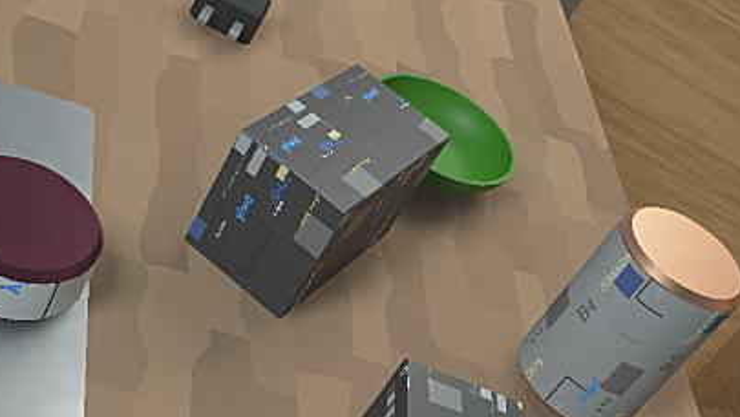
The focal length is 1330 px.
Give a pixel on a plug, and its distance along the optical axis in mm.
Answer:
(231, 6), 872 mm

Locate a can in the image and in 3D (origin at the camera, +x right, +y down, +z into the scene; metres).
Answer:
(10, 238), at (-0.165, 0.013, 0.599)

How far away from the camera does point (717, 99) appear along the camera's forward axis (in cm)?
170.5

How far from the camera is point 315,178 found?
0.67 meters

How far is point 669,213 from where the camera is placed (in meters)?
0.74

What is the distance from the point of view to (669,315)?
2.290 ft

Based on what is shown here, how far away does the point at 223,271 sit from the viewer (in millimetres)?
707

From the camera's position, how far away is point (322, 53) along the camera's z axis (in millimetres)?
925

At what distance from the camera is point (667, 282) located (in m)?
0.69

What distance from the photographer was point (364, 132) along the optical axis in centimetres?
71.9
